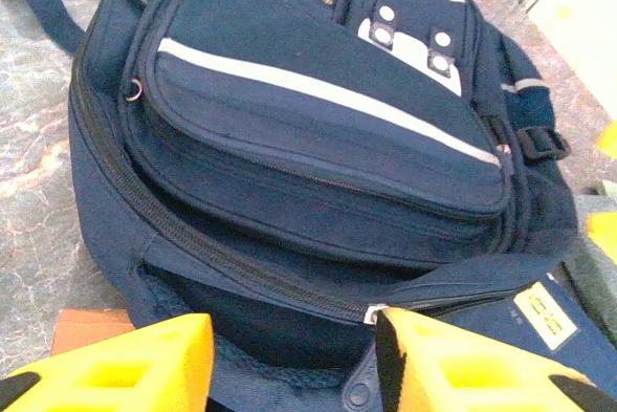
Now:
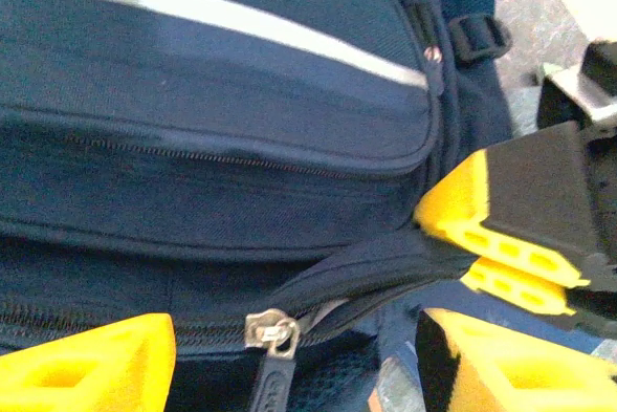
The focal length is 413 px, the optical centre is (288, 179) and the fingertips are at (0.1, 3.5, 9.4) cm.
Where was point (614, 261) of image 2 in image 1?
out of view
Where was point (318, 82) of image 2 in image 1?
[419, 150]
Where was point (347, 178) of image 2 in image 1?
[441, 215]
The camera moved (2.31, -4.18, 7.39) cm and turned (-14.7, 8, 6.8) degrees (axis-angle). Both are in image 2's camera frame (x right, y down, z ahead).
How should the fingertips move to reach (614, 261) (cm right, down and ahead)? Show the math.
Match in image 1: out of view, so can't triangulate
Depth by eye ≈ 13.1 cm
Right of the camera ≈ 10.5 cm
Down from the camera ≈ 2.6 cm
Offset = (right, down, depth) − fingertips = (10.5, 2.6, 13.1) − (0.1, 3.5, 9.4) = (10.4, -0.9, 3.7) cm
Between the fingers? no
